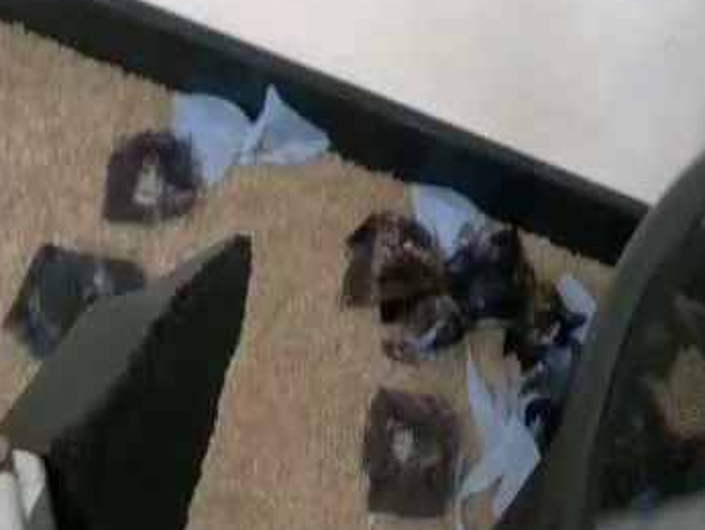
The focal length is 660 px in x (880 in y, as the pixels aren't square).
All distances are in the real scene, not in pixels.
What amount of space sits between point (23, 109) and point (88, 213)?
0.08 metres

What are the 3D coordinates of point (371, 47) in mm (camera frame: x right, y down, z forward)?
(14, -104, 428)

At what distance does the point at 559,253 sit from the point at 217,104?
0.26 m

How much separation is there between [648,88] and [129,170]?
337 mm

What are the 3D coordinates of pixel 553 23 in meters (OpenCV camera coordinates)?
(0.117, -0.105, 0.375)

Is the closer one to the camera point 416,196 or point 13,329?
point 13,329

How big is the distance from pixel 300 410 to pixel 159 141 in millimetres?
179

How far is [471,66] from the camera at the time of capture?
41.2 centimetres

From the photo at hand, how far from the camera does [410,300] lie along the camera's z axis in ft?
1.44

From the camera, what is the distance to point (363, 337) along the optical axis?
16.79 inches

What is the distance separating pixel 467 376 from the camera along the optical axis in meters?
0.42

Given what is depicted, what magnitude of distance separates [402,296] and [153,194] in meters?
0.17

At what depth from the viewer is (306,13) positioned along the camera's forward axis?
0.43 metres

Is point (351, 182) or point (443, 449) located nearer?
point (443, 449)

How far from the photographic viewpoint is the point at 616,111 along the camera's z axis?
397 millimetres

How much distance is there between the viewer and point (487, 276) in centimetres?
44.4

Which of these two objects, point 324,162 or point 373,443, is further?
point 324,162

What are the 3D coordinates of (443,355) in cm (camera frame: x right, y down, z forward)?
(5.9, 4.4, 42.4)

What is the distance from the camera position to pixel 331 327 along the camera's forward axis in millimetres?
428

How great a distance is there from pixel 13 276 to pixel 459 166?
284mm

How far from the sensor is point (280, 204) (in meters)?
0.46
